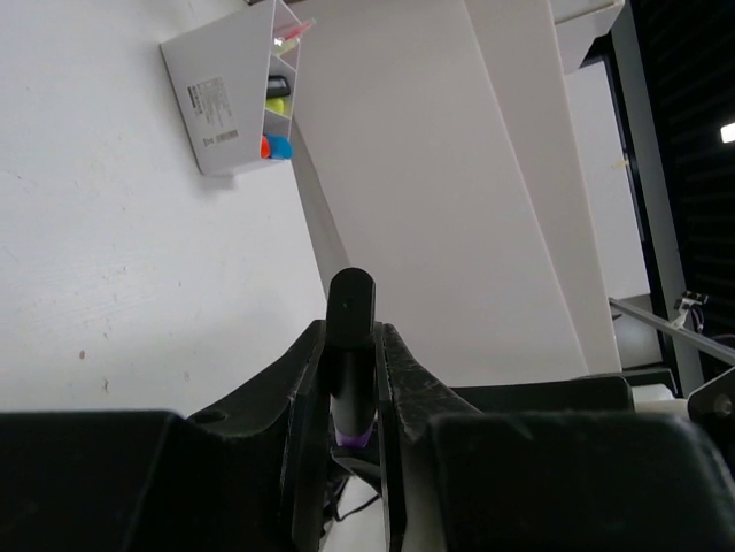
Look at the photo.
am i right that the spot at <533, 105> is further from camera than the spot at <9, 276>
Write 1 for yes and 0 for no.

1

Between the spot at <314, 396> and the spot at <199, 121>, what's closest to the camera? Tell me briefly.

Going with the spot at <314, 396>.

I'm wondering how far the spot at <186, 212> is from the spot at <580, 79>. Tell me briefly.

They're about 2022 millimeters apart.

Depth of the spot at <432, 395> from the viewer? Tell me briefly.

About 85 millimeters.

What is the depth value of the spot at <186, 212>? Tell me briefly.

The depth is 444 millimeters.

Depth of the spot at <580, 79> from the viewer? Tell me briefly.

It's about 1937 millimeters away.

